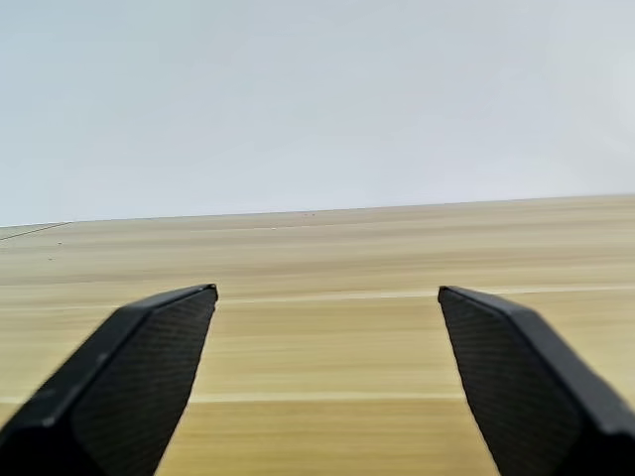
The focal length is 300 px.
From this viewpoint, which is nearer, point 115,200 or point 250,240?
point 250,240

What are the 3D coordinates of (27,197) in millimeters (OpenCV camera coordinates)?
(-578, -116, 582)

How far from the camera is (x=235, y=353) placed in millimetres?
206

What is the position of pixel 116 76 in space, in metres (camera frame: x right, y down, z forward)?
(-0.346, -0.303, 0.503)

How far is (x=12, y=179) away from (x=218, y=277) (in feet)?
1.858

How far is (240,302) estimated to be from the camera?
274 millimetres

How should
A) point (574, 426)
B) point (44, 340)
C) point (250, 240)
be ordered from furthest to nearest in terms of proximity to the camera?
point (250, 240), point (44, 340), point (574, 426)

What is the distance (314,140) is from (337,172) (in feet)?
0.227

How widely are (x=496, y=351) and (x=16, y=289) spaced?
1.524 ft

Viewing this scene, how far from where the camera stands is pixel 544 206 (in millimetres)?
495

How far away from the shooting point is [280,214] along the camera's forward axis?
0.573 metres

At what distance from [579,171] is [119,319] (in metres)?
0.700

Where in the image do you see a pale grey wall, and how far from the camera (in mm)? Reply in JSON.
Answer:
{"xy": [317, 98], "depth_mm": 505}

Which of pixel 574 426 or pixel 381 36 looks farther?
pixel 381 36

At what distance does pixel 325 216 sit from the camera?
1.758 feet

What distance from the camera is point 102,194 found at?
58.8 centimetres

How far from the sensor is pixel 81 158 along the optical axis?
1.819 feet

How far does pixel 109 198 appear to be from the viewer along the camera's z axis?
1.941 ft
